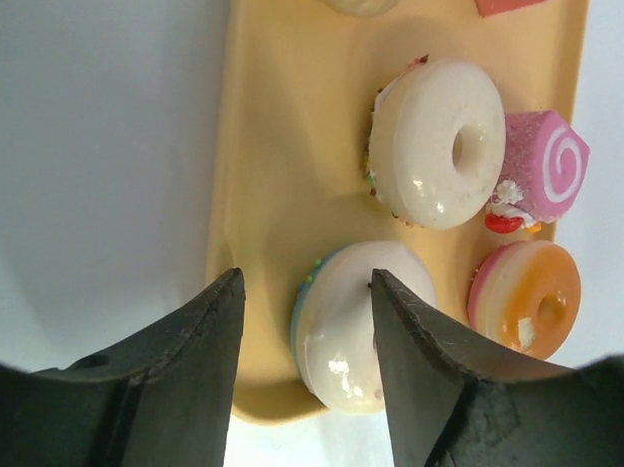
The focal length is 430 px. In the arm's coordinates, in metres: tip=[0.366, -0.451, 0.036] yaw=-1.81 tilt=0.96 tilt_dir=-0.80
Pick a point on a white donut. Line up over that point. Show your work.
White donut: pixel (439, 105)
Where the gripper would land: (279, 270)
Gap right in the image ≈ 0.050 m
Gap up in the image ≈ 0.062 m
Image right, in the arm's axes = (cos(yaw), sin(yaw)) = (cos(-1.81), sin(-1.81)) = (-0.237, -0.972)
Image up, in the arm's axes = (-sin(yaw), cos(yaw)) = (0.972, -0.237)
Move = gap right × image right + gap up × image up = 0.050 × (-0.237, -0.972) + 0.062 × (0.972, -0.237) = (0.048, -0.063) m
Goal = tip + move = (0.366, -0.451) + (0.048, -0.063) = (0.414, -0.514) m
Length of the move = √(0.048² + (-0.063)²) = 0.079 m
Lined up before the move (within 0.02 m)? 0.079 ≥ 0.02, so no
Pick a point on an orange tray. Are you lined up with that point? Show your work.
Orange tray: pixel (314, 58)
Where the gripper would land: (279, 270)
Gap right in the image ≈ 0.015 m
Gap up in the image ≈ 0.079 m
Image right, in the arm's axes = (cos(yaw), sin(yaw)) = (cos(-1.81), sin(-1.81)) = (-0.237, -0.972)
Image up, in the arm's axes = (-sin(yaw), cos(yaw)) = (0.972, -0.237)
Move = gap right × image right + gap up × image up = 0.015 × (-0.237, -0.972) + 0.079 × (0.972, -0.237) = (0.073, -0.033) m
Goal = tip + move = (0.366, -0.451) + (0.073, -0.033) = (0.439, -0.484) m
Length of the move = √(0.073² + (-0.033)²) = 0.080 m
Lined up (within 0.02 m)? 0.080 ≥ 0.02, so no
